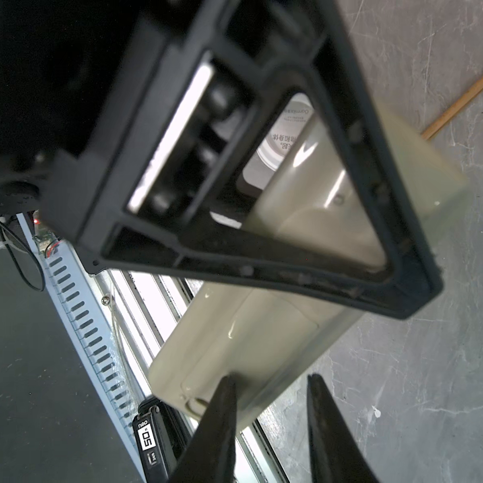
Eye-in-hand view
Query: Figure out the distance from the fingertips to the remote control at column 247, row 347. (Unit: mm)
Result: approx. 18 millimetres
